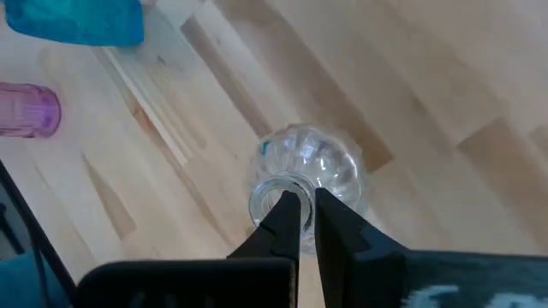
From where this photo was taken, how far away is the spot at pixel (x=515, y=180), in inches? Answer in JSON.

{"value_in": 8}

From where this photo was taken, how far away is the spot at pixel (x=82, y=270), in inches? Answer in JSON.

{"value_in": 14}

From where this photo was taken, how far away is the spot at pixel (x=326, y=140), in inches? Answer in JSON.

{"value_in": 6}

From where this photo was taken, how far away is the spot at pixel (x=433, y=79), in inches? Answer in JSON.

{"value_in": 9}

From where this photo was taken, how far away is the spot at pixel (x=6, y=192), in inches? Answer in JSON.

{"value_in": 15}

